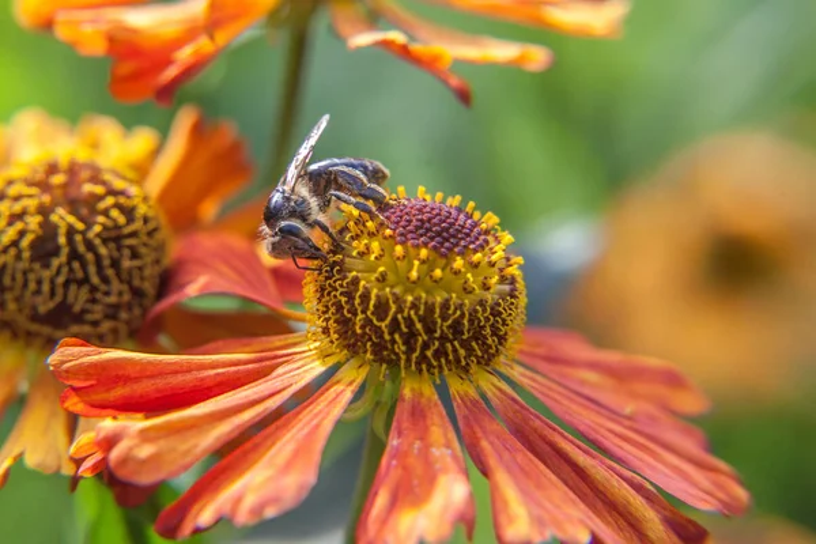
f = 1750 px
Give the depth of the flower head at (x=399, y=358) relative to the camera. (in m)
0.139 metres
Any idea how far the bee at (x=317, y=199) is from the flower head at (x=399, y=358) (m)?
0.016 metres
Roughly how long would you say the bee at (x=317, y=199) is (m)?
0.011 metres
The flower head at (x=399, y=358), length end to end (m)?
0.055 metres
